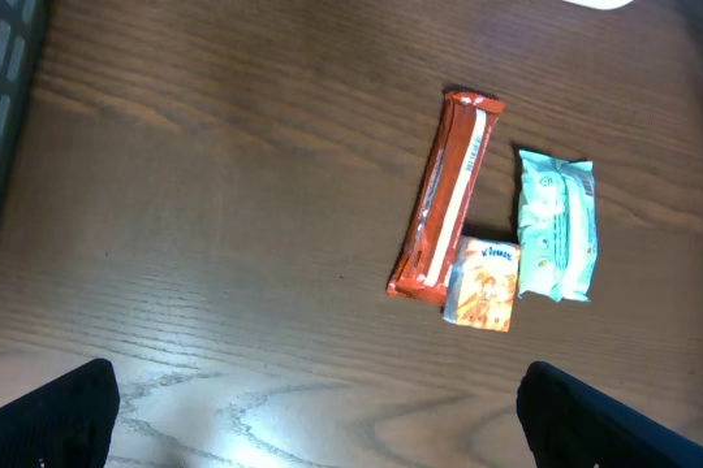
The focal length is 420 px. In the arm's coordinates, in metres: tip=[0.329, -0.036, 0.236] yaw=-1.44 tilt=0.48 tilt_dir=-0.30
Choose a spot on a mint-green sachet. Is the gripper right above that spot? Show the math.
Mint-green sachet: pixel (556, 206)
Going straight down, the gripper lands at: (246, 270)
Gap right in the image ≈ 0.245 m
Gap up in the image ≈ 0.054 m
Image right, in the arm's axes = (cos(yaw), sin(yaw)) = (cos(-1.44), sin(-1.44)) = (0.130, -0.991)
Image up, in the arm's axes = (-sin(yaw), cos(yaw)) = (0.991, 0.130)
Move = gap right × image right + gap up × image up = 0.245 × (0.130, -0.991) + 0.054 × (0.991, 0.130) = (0.085, -0.236) m
New position = tip + move = (0.329, -0.036) + (0.085, -0.236) = (0.414, -0.272) m
Length of the move = √(0.085² + (-0.236)²) = 0.251 m
Lined up (within 0.02 m)? 0.251 ≥ 0.02, so no
